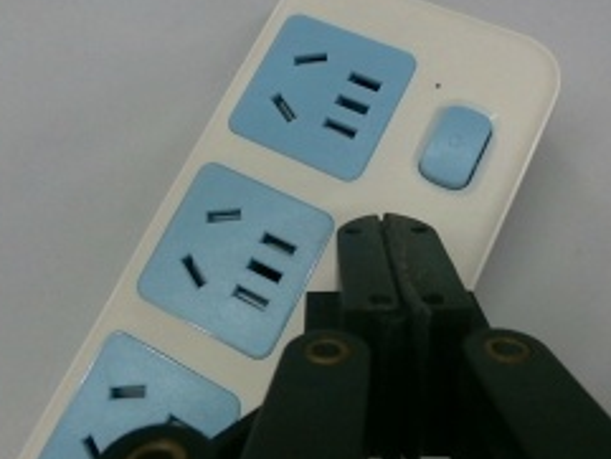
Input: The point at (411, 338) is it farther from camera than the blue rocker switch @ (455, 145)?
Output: no
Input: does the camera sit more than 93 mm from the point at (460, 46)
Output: yes
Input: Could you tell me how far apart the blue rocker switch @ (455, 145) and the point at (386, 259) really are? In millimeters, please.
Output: approx. 42 mm
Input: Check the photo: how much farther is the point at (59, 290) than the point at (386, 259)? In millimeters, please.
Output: approx. 73 mm
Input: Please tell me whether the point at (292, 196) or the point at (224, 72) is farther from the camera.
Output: the point at (224, 72)
